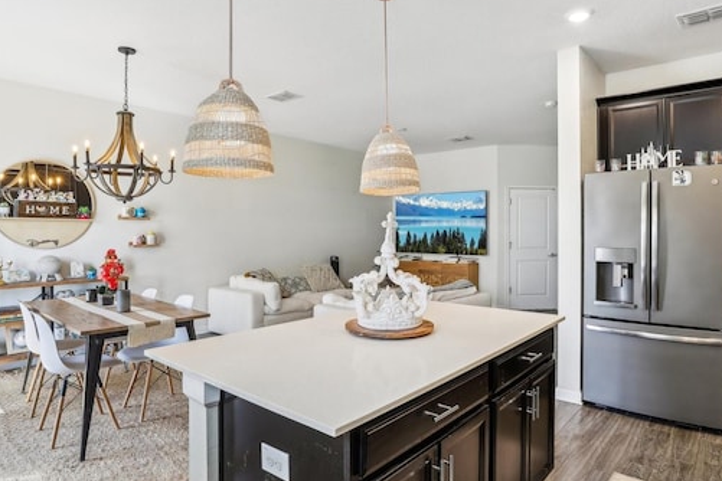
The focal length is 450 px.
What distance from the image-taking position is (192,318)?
3.30 metres

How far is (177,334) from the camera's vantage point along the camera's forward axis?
3669 millimetres

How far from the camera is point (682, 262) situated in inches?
116

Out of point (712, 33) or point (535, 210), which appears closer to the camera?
point (712, 33)

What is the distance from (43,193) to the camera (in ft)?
15.5

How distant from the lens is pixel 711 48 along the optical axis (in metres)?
3.30

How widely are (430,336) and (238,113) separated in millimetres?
1245

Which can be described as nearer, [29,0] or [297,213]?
[29,0]

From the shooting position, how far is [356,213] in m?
8.02

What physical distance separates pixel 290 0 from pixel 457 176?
18.1 feet

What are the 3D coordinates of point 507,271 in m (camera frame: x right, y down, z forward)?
(2.50, 0.52, 7.45)

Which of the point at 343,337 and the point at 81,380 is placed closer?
the point at 343,337

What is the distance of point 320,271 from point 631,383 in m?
4.55

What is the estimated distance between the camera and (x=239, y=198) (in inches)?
248

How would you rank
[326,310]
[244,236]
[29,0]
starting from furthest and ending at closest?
[244,236]
[326,310]
[29,0]

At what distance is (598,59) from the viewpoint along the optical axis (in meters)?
3.60

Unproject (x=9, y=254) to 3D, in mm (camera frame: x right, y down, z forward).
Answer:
(-3384, 131, 4541)

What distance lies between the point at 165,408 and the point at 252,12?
9.51 ft

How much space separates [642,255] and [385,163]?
2026 millimetres

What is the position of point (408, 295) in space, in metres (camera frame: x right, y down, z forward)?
(0.23, 0.26, 2.09)

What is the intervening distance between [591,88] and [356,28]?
78.6 inches

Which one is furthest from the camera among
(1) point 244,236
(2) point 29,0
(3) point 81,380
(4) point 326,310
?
(1) point 244,236

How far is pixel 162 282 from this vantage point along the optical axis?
5540 mm
